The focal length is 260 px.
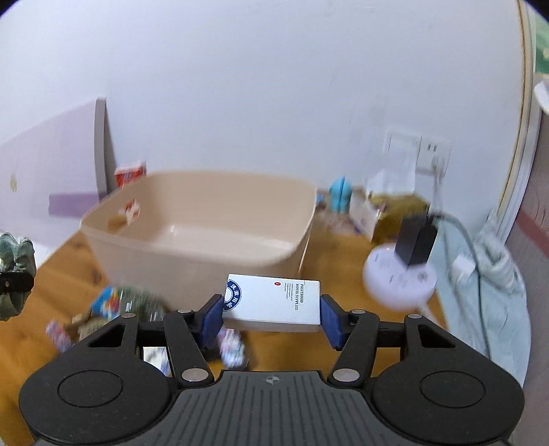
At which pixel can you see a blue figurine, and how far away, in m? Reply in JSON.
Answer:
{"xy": [341, 195], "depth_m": 0.510}

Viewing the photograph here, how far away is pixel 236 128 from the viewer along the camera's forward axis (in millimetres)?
579

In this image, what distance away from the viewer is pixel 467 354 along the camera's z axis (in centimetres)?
5.4

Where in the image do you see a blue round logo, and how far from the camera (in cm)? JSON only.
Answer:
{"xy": [235, 294], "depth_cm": 13.4}

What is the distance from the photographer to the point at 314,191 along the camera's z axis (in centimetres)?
33.1

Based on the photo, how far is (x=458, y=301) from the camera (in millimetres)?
385

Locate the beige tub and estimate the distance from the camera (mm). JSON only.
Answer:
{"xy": [202, 222], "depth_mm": 445}

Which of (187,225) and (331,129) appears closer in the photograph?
(187,225)

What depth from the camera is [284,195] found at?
0.38 m

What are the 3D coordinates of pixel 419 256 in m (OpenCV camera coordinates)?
(0.203, 0.023, 0.320)

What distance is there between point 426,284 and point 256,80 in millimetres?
535

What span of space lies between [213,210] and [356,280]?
25.9 centimetres

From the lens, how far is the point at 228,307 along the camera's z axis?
128mm

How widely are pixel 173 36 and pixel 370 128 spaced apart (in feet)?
1.78

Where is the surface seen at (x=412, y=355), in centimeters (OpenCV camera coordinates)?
(4.0, 3.3, 6.1)

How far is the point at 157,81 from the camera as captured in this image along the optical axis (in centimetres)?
53.2

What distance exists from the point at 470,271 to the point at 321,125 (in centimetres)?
45.9

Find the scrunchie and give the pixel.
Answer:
(15, 253)

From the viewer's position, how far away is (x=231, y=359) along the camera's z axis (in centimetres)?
23.1

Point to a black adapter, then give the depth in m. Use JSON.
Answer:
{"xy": [415, 240], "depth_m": 0.304}

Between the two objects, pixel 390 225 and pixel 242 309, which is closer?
pixel 242 309

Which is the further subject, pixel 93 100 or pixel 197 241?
pixel 93 100
